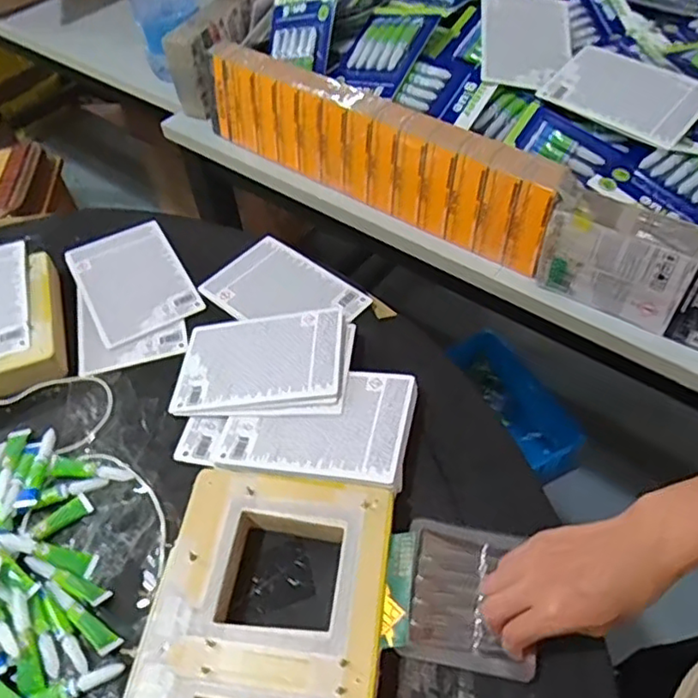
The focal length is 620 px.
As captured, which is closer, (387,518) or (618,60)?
(387,518)

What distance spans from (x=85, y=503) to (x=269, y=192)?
1.691ft

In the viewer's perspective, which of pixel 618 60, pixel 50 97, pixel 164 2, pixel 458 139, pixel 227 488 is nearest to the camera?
pixel 227 488

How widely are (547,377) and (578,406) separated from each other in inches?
4.12

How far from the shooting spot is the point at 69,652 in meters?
0.477

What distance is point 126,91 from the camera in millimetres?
1047

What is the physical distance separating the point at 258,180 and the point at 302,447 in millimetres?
467

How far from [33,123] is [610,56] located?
2135 mm

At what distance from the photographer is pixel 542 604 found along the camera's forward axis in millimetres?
408

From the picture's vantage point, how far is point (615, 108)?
765mm

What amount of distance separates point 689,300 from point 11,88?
233.8 centimetres

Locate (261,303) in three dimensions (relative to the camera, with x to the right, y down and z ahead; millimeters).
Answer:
(-100, -52, 706)

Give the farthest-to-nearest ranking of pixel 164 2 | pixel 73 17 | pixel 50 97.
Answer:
1. pixel 50 97
2. pixel 73 17
3. pixel 164 2

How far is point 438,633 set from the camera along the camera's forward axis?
46.7cm

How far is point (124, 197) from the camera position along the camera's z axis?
2221 millimetres

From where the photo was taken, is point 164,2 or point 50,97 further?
point 50,97

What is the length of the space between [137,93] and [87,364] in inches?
22.86

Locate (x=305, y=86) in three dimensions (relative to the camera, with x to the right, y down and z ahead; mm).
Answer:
(-53, -322, 764)

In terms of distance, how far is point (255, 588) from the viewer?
1.675 ft

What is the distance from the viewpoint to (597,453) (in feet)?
4.865

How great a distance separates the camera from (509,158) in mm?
646

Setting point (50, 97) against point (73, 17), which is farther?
point (50, 97)

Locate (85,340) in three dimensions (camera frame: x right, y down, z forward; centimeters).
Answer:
(-28.5, -0.9, 67.4)
